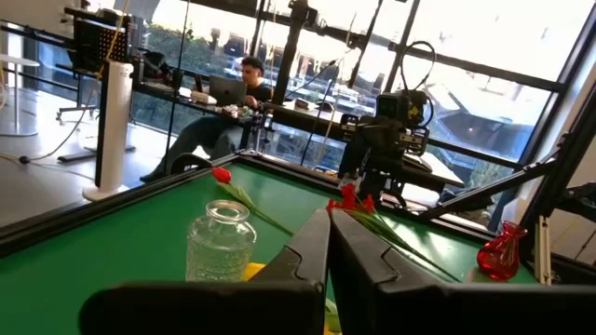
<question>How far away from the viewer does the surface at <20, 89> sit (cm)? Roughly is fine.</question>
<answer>Approx. 365 centimetres</answer>
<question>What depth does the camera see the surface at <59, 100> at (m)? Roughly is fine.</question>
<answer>Approx. 3.69 metres</answer>
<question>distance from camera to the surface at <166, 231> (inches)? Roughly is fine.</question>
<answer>Approx. 17 inches</answer>
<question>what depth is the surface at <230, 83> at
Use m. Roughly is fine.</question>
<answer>Approx. 2.56 metres</answer>
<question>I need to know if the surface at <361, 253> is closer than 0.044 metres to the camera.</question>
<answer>No</answer>
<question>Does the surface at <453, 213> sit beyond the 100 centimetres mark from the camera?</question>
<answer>No</answer>
